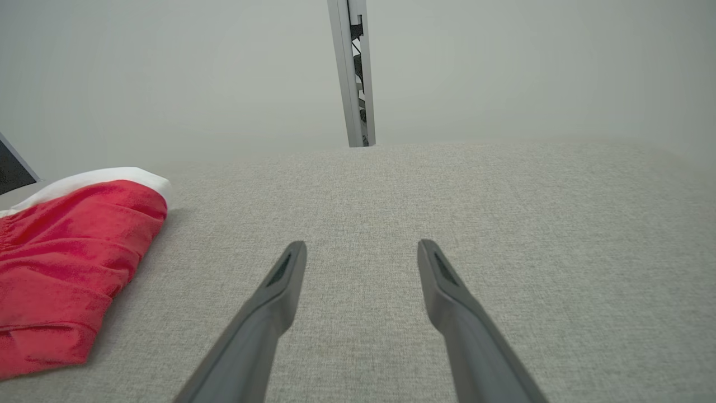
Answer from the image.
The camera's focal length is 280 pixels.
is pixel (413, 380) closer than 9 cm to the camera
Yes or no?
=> no
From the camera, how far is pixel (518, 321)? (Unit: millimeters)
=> 153 mm
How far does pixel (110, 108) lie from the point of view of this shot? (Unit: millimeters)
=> 643 mm
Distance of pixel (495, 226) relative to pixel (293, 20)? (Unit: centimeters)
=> 55.0 cm
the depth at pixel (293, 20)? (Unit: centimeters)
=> 52.2 cm
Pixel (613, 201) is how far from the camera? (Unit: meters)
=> 0.229 m
